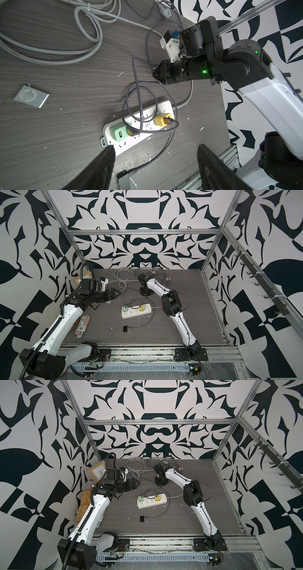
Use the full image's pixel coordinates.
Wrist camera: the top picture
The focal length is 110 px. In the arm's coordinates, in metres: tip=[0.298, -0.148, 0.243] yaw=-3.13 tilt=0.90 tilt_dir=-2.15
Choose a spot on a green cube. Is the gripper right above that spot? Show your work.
Green cube: at (119, 134)
Spot straight below the gripper: (106, 131)
Gap right in the picture ≈ 0.016 m
Gap up in the picture ≈ -0.002 m
Picture right, in the arm's axes = (cos(yaw), sin(yaw)) = (cos(-3.13), sin(-3.13)) = (-1.000, -0.012)
Picture up, in the arm's axes = (-sin(yaw), cos(yaw)) = (0.012, -1.000)
Move = gap right * picture right + gap up * picture up = 0.016 * (-1.000, -0.012) + (-0.002) * (0.012, -1.000) = (-0.016, 0.002) m
New position = tip + move = (0.298, -0.148) + (-0.016, 0.002) = (0.282, -0.146) m
Length of the move = sqrt((-0.016)^2 + 0.002^2) = 0.016 m
Lined up (within 0.02 m)? 0.016 < 0.02, so yes
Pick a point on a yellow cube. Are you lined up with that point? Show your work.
Yellow cube: at (161, 121)
Spot straight below the gripper: (106, 131)
Gap right in the picture ≈ 0.134 m
Gap up in the picture ≈ 0.020 m
Picture right, in the arm's axes = (cos(yaw), sin(yaw)) = (cos(-3.13), sin(-3.13)) = (-1.000, -0.012)
Picture up, in the arm's axes = (-sin(yaw), cos(yaw)) = (0.012, -1.000)
Move = gap right * picture right + gap up * picture up = 0.134 * (-1.000, -0.012) + 0.020 * (0.012, -1.000) = (-0.134, -0.022) m
New position = tip + move = (0.298, -0.148) + (-0.134, -0.022) = (0.164, -0.170) m
Length of the move = sqrt((-0.134)^2 + (-0.022)^2) = 0.136 m
Lined up (within 0.02 m)? 0.136 >= 0.02, so no
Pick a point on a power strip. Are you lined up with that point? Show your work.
Power strip: at (164, 105)
Spot straight below the gripper: (106, 131)
Gap right in the picture ≈ 0.178 m
Gap up in the picture ≈ 0.071 m
Picture right, in the arm's axes = (cos(yaw), sin(yaw)) = (cos(-3.13), sin(-3.13)) = (-1.000, -0.012)
Picture up, in the arm's axes = (-sin(yaw), cos(yaw)) = (0.012, -1.000)
Move = gap right * picture right + gap up * picture up = 0.178 * (-1.000, -0.012) + 0.071 * (0.012, -1.000) = (-0.177, -0.073) m
New position = tip + move = (0.298, -0.148) + (-0.177, -0.073) = (0.121, -0.221) m
Length of the move = sqrt((-0.177)^2 + (-0.073)^2) = 0.191 m
Lined up (within 0.02 m)? 0.191 >= 0.02, so no
